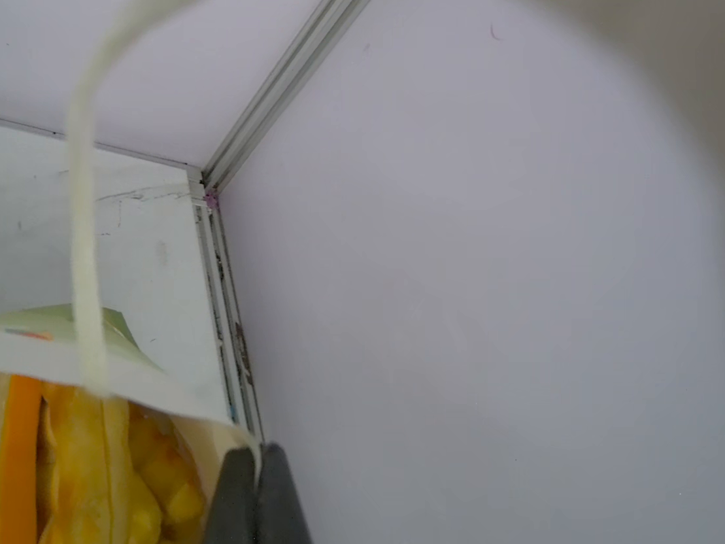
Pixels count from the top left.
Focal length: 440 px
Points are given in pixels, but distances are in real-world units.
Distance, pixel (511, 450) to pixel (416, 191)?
The distance is about 20.3 cm.
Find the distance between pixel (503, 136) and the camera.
Roughly 37.6 cm from the viewpoint.
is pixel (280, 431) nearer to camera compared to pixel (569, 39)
No.
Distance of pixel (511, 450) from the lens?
It's 36.9 cm away.
